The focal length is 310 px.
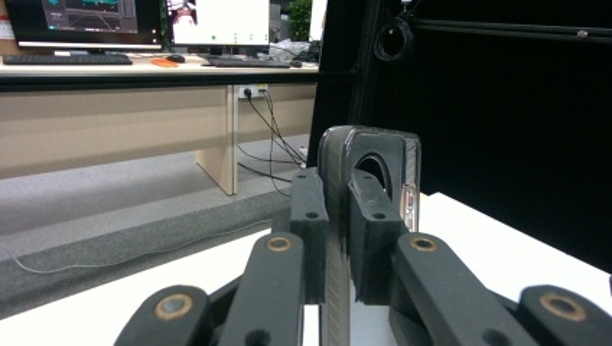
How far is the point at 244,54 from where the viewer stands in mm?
1901

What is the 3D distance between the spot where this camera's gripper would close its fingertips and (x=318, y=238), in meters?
0.034

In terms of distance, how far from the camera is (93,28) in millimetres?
1469

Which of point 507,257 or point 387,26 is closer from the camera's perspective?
point 507,257

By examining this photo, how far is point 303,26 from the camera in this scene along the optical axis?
325.0 centimetres

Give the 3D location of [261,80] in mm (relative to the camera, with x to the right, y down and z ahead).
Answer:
(-177, -378, 1265)

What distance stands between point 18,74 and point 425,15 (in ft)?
4.351

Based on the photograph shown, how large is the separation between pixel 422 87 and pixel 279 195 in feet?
3.398

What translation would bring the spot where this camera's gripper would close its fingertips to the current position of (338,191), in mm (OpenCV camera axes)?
(2, -1, 1)

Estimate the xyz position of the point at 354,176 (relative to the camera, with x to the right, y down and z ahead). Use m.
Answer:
(0.017, 0.001, 0.112)

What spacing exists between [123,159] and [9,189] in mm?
883

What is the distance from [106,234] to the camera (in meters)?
1.499

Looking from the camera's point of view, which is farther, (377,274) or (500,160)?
(500,160)

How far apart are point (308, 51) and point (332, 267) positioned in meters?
2.012

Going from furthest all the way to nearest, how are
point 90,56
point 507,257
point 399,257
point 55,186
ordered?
1. point 55,186
2. point 90,56
3. point 507,257
4. point 399,257

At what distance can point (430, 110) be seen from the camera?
1.270 m

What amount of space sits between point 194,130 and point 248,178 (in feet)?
1.879

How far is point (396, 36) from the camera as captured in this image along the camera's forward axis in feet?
4.221

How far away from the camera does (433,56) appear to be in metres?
1.224

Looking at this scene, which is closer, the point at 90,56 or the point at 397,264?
the point at 397,264

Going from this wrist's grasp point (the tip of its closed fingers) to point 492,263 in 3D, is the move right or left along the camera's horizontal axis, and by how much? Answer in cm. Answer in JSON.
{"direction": "right", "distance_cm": 29.0}

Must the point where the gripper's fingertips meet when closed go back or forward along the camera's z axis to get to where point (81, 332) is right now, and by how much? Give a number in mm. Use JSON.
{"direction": "forward", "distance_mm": 247}

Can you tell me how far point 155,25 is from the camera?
1601mm

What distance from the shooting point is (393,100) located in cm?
140.0

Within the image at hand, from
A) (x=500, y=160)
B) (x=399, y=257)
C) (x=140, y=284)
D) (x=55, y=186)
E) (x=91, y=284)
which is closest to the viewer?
(x=399, y=257)

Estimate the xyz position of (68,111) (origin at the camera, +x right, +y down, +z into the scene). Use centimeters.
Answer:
(-97.8, -25.5, 128.1)

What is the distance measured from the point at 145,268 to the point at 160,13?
49.56 inches
